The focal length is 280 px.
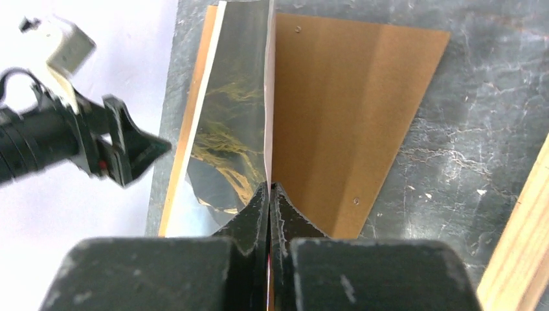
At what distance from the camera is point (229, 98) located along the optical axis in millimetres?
325

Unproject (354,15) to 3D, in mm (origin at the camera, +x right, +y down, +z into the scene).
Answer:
(60, -104, 205)

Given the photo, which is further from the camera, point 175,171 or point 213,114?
point 175,171

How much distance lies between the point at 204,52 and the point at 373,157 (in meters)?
0.28

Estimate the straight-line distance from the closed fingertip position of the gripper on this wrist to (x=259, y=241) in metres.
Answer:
0.08

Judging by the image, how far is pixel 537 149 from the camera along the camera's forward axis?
13.1 centimetres

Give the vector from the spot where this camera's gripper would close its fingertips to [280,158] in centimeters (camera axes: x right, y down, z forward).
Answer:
(0.8, -1.5, 10.8)

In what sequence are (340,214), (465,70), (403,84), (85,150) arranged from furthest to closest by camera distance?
(85,150)
(340,214)
(403,84)
(465,70)

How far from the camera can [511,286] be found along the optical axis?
4.89 inches

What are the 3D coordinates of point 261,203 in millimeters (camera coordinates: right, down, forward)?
(-4, 18, 108)

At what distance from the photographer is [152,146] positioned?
1.090 ft

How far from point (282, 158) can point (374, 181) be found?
0.09m

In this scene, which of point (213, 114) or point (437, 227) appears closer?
point (437, 227)

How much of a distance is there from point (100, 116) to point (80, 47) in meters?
0.07

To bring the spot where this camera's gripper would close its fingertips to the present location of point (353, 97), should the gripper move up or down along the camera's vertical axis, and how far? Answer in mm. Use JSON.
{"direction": "up", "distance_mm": 60}

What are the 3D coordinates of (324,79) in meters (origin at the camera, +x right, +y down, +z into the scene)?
(0.041, -0.061, 0.222)

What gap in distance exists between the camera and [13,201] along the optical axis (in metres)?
0.46

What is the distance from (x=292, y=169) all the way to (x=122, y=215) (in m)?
0.49

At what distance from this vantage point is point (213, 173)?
0.34 meters

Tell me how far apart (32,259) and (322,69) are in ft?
2.00

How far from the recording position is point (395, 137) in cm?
18.0

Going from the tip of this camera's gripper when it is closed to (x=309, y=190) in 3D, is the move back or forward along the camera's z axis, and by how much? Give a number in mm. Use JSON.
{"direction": "forward", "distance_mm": 80}

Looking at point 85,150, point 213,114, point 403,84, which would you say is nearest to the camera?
point 403,84

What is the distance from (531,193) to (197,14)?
0.41 meters

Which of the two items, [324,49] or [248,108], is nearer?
[324,49]

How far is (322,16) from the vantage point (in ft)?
0.74

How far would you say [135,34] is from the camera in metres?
0.49
